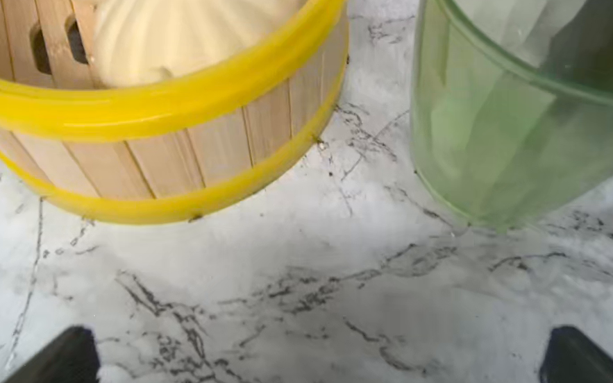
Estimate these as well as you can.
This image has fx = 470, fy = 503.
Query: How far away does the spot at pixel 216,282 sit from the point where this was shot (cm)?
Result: 17.6 cm, roughly.
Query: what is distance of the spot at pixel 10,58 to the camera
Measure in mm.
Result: I'd estimate 187 mm.
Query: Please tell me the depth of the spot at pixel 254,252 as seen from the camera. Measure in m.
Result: That's 0.180 m.
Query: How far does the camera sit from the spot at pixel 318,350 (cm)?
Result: It's roughly 16.7 cm from the lens.
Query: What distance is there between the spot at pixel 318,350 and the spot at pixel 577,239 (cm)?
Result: I'd say 10.6 cm.
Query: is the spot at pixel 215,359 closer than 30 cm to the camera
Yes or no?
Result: yes
